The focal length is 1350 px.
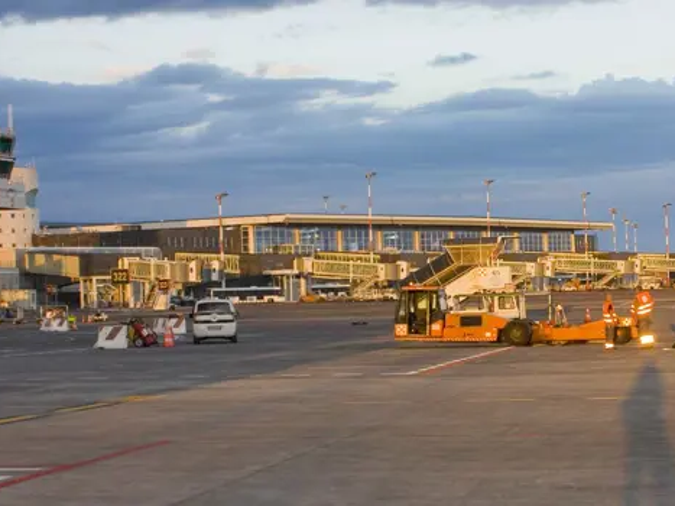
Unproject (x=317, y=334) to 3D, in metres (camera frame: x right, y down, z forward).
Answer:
(-0.97, 3.92, 64.95)

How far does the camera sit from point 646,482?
13754mm

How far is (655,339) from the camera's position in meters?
48.7

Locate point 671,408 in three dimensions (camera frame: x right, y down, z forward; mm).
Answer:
(5330, 2481, 21520)

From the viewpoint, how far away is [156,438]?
63.0 feet

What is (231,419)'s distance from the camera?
21.9 m

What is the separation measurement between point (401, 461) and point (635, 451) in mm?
2823

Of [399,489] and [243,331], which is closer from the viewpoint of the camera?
[399,489]

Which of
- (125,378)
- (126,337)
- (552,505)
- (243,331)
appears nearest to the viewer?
(552,505)

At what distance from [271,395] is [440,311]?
21896 mm

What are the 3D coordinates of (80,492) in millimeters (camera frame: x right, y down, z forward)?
(-2696, 2507, 14195)

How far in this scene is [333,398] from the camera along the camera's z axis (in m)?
25.8

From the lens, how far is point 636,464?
49.3 feet

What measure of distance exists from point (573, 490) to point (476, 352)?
30.7 m

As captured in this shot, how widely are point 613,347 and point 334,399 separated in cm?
1910

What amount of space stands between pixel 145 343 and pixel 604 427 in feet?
131

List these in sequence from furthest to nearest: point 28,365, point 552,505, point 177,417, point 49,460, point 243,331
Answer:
point 243,331 > point 28,365 > point 177,417 > point 49,460 > point 552,505

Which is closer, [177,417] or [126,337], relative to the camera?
[177,417]

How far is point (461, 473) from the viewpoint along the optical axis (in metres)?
14.9

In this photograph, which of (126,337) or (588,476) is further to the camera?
(126,337)

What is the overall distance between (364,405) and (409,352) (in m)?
21.0

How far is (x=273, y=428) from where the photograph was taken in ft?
66.6

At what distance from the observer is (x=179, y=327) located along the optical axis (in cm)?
6791
